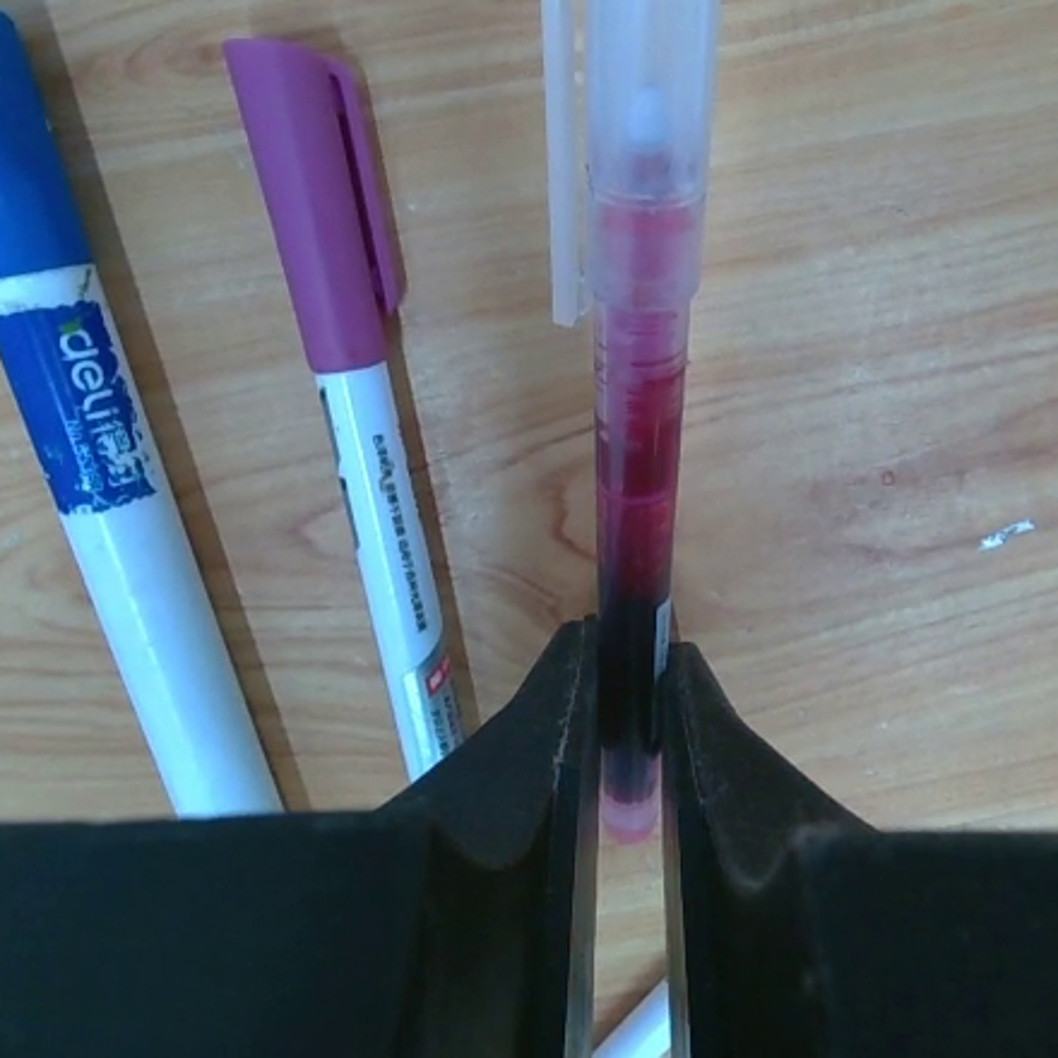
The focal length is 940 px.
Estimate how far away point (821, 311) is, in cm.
13.7
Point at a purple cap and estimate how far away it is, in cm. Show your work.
Location: (299, 104)
Endpoints: (283, 43), (370, 363)
Span in the image = √((370 - 283)² + (363 - 43)²) = 332 px
Real span ≈ 4.0 cm
Depth = focal length · real span / span in the image = 940 · 4.0 / 332 = 11.3 cm
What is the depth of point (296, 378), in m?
0.14
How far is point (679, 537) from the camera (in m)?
0.15
